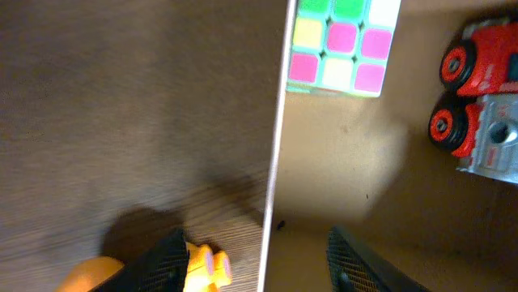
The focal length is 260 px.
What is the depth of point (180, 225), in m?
0.23
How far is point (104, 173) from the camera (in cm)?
23.3
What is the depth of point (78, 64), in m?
0.22
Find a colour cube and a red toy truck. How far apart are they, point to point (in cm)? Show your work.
Colour cube: pixel (344, 28), depth ≈ 15.2 cm
Red toy truck: pixel (479, 64), depth ≈ 16.8 cm
Difference across the image ≈ 9.4 cm
Depth difference = 16.8 − 15.2 = 1.6 cm
Straight-line distance = √(difference across the image² + depth difference²) = √(9.4² + 1.6²) = 9.5 cm
